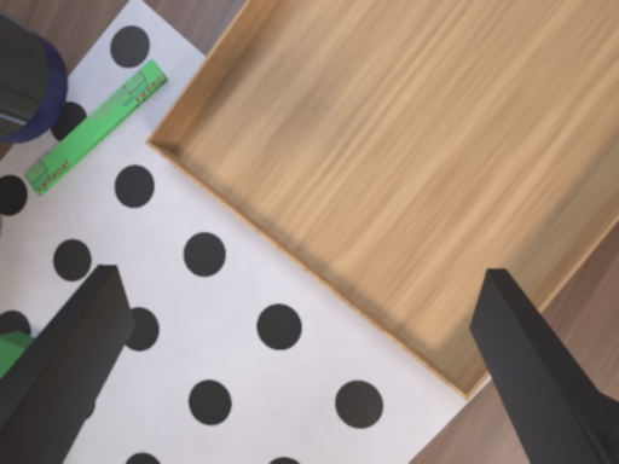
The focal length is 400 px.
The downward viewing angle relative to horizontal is 82 deg.
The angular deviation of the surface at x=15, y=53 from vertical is 0 deg.
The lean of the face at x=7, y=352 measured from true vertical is 90 deg.
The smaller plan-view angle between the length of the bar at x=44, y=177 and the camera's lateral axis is 39 deg.
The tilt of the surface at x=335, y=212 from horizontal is 0 deg.
